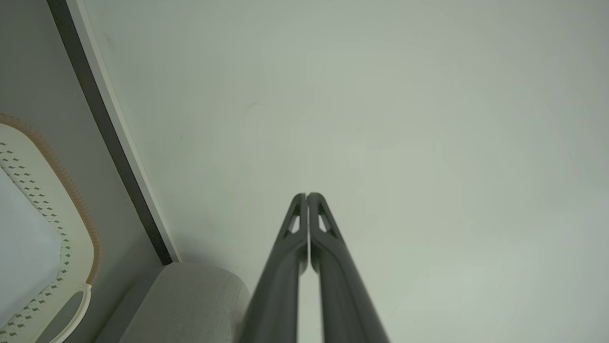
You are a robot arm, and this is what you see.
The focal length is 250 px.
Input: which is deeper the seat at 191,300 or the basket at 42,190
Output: Looks like the seat.
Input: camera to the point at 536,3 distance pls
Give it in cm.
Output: It's roughly 42.6cm from the lens.
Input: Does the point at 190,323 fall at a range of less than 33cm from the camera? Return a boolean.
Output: False
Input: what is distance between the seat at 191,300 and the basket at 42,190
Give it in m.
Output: 0.387m or so.
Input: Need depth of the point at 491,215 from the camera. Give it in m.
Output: Roughly 0.674m.
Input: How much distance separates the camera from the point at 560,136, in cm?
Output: Close to 54.7cm.
